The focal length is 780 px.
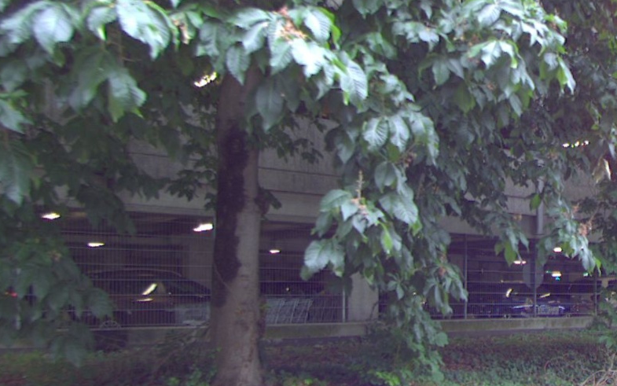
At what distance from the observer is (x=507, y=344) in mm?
11979

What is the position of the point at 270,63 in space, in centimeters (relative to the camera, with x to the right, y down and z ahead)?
(-13, -48, 322)

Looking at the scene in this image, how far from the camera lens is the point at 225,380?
703 cm

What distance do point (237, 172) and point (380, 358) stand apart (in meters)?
2.18

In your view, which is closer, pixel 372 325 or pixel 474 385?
pixel 372 325

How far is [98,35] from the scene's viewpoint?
295 centimetres

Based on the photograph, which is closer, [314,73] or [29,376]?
[314,73]

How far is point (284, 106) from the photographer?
3444mm

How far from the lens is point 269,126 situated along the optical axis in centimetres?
334

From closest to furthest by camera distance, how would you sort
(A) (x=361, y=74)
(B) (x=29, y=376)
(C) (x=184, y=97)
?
(A) (x=361, y=74) → (C) (x=184, y=97) → (B) (x=29, y=376)

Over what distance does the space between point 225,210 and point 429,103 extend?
3.50 meters

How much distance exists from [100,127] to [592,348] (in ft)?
29.3

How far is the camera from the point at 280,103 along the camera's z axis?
3.41 m

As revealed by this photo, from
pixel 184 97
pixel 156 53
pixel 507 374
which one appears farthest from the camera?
pixel 507 374

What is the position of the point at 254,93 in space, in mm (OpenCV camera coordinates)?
(-208, -391, 3430)

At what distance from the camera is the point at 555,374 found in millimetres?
8810

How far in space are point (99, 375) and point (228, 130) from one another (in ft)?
8.83

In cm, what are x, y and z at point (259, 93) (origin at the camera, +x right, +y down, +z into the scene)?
(-18, -39, 342)

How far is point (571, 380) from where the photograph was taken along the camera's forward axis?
353 inches

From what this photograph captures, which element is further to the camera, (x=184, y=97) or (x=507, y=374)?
(x=507, y=374)

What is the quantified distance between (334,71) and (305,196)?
9512mm

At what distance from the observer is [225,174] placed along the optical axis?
7270 millimetres

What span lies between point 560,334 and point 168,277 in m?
7.17
